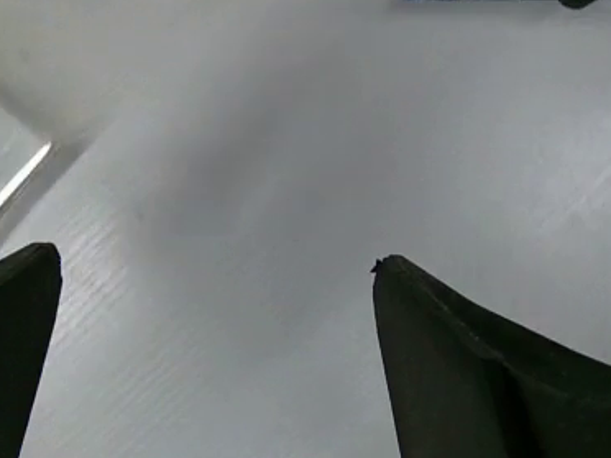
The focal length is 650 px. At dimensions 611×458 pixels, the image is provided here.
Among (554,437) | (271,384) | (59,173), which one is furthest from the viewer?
(271,384)

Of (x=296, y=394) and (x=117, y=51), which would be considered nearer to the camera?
(x=117, y=51)

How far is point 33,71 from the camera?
0.331m

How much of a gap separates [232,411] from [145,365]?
55mm

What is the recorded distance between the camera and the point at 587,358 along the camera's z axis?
0.090 m

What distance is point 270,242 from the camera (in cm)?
36.1

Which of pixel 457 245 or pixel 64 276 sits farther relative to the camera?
pixel 457 245

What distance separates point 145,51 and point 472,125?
190mm

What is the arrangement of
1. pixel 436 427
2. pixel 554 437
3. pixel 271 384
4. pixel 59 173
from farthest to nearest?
pixel 271 384 → pixel 59 173 → pixel 436 427 → pixel 554 437

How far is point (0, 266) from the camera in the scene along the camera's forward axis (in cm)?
12.4

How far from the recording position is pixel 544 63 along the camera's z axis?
385mm

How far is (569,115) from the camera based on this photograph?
39.0 centimetres

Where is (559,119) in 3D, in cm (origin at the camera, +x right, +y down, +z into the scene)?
(14.7, -6.5, 38.9)

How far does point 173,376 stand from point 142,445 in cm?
4.2

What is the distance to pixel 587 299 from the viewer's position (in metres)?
0.399

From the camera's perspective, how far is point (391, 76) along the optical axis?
1.207 ft

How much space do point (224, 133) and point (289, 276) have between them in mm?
88

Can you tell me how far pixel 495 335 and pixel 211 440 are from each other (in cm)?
29.5

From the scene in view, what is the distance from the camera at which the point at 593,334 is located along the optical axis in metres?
0.402

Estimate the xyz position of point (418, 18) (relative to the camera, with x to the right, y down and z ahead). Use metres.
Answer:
(0.064, -0.120, 0.369)

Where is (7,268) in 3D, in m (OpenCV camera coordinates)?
(-0.059, 0.008, 0.123)

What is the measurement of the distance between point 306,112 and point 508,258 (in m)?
0.145

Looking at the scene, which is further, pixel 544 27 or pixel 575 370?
pixel 544 27
